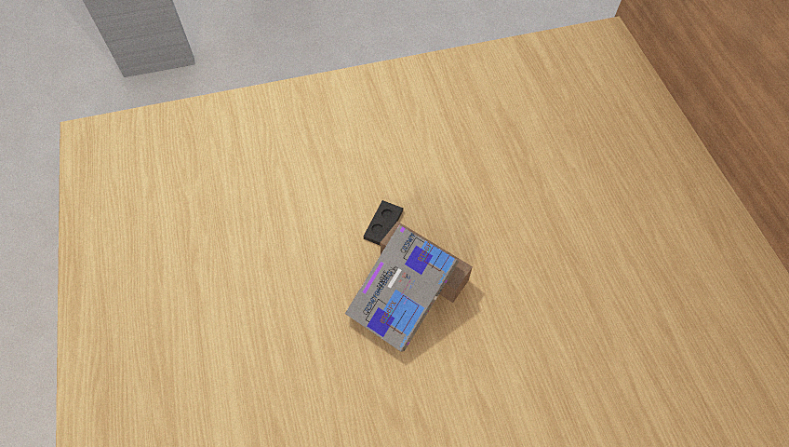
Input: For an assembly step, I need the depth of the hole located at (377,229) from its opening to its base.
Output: 0.4 centimetres.
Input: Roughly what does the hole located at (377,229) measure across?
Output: 1.7 centimetres.
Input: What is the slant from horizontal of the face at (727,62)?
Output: 90 degrees.
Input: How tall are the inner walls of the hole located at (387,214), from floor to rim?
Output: 0.5 centimetres.
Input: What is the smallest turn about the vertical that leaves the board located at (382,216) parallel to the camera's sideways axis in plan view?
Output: 66 degrees.
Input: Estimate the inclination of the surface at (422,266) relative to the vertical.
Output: 65 degrees.
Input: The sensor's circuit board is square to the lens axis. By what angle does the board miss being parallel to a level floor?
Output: 30 degrees.
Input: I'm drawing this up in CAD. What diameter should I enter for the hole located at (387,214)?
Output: 1.7 centimetres.
